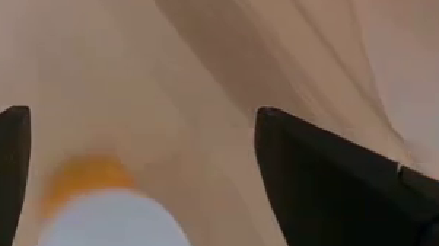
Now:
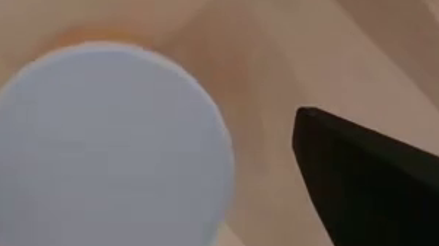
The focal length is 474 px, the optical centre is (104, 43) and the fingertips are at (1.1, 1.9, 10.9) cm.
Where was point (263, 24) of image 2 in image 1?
[219, 157]
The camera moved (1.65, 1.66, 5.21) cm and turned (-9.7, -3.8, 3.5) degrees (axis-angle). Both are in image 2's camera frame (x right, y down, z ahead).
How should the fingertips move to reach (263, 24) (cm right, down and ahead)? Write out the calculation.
Match in image 1: (219, 157)
Lens distortion: small
Corrected for the turn = (219, 157) rotated by (9.7, 3.8, -3.5) degrees = (254, 68)
Parallax in y = 68 - 24 = 44 px
Pixels from centre = 68 - 43 = 25 px
Depth = (focal length * move down - pixels from centre * move ahead) / parallax = (474 * 1.66 - 25 * 5.21) / 44 = (786.84 - 130.25) / 44 = 656.59 / 44 = 14.9 cm
Right of the camera = (x - centre x) * depth / focal length = (263 - 104) * 14.9 / 474 = 5.0 cm
Down from the camera = (y - centre y) * depth / focal length = (24 - 43) * 14.9 / 474 = -0.6 cm
From the fingertips = (right, down, depth) - fingertips = (5.0, -0.6, 14.9) - (1.1, 1.9, 10.9) = (3.9, -2.5, 4.0) cm
Between the fingers? no
